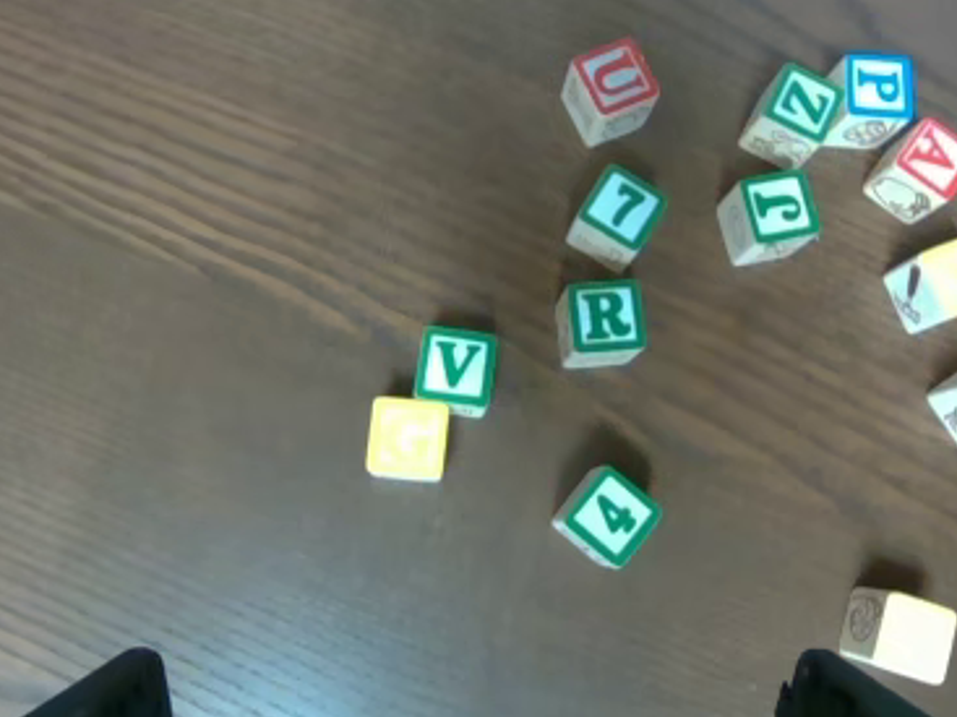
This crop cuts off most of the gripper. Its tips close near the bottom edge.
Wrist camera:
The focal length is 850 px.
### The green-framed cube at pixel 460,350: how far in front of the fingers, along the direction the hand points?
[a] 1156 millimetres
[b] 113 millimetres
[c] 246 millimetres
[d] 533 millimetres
c

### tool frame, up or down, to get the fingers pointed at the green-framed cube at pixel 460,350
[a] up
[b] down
b

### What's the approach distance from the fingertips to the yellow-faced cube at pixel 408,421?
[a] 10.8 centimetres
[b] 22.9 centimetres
b

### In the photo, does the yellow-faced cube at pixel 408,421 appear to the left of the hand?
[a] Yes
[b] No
a

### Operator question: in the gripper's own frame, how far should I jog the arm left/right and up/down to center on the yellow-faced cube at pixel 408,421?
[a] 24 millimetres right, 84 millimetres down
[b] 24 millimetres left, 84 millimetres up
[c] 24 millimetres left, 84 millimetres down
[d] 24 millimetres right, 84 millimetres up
c

